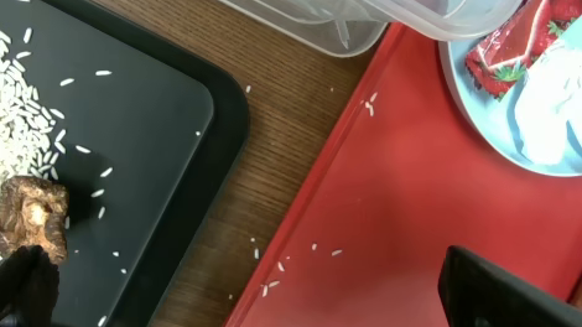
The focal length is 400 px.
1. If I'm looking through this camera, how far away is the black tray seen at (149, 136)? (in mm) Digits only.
200
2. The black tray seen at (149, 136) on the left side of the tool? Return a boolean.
true
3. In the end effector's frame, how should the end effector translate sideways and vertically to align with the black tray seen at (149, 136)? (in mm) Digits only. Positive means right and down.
[-49, 21]
